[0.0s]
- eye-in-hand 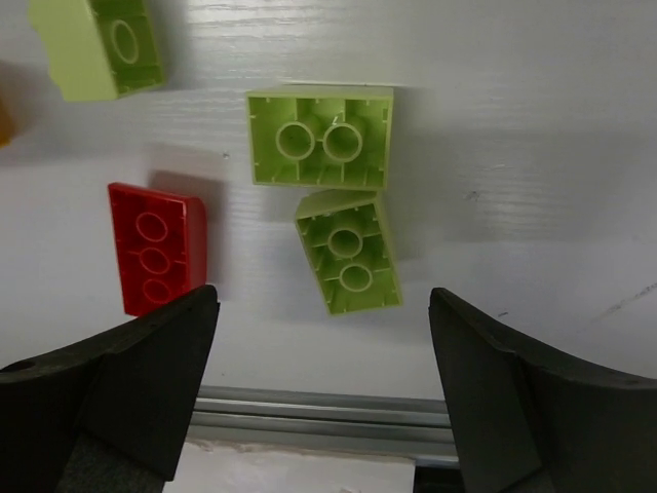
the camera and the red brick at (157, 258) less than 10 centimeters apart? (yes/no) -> No.
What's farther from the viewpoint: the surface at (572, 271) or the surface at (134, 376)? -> The surface at (572, 271).
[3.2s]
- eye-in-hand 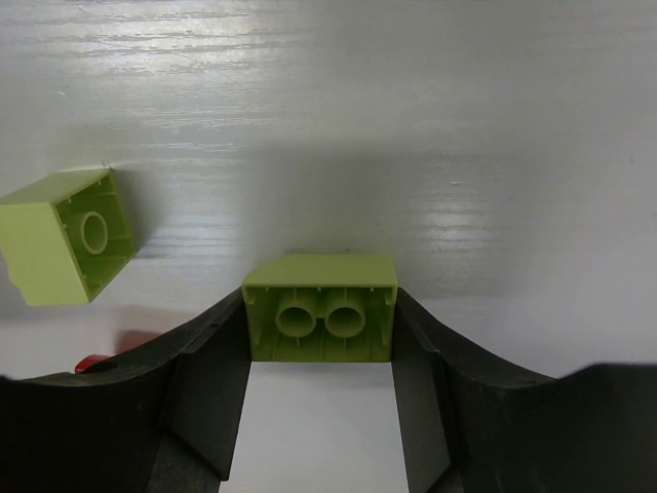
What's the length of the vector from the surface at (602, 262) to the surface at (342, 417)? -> 12.4 centimeters.
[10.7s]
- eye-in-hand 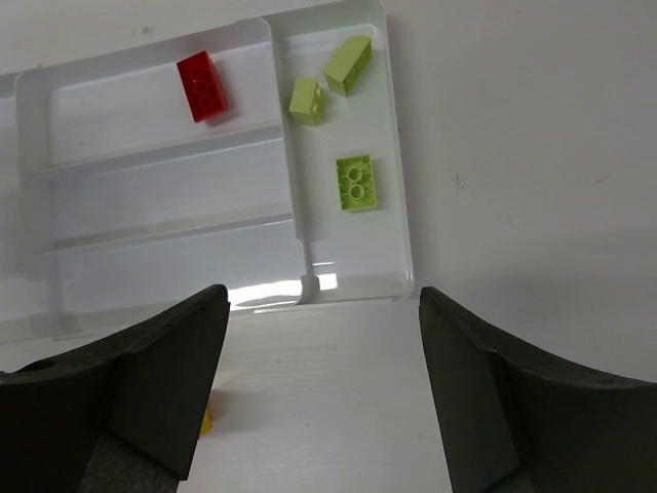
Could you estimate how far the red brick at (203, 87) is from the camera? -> 38.1 centimeters.
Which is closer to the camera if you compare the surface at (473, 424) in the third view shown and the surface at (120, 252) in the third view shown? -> The surface at (473, 424) in the third view shown.
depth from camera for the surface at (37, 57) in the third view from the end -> 15.1 centimeters.
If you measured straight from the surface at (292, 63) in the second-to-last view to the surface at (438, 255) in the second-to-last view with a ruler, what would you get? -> 8.1 centimeters.
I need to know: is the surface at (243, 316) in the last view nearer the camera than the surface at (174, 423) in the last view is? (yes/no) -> No.
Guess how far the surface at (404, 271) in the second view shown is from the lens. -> 14.8 centimeters.
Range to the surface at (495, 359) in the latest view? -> 8.1 centimeters.
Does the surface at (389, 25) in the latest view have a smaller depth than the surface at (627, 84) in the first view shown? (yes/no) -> No.
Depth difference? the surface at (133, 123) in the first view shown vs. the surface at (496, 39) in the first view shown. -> 2.8 centimeters.
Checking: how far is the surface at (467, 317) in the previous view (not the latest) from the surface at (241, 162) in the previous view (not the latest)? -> 10.3 centimeters.
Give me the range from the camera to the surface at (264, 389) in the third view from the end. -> 22.9 centimeters.
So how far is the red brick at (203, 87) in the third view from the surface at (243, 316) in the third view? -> 22.0 centimeters.
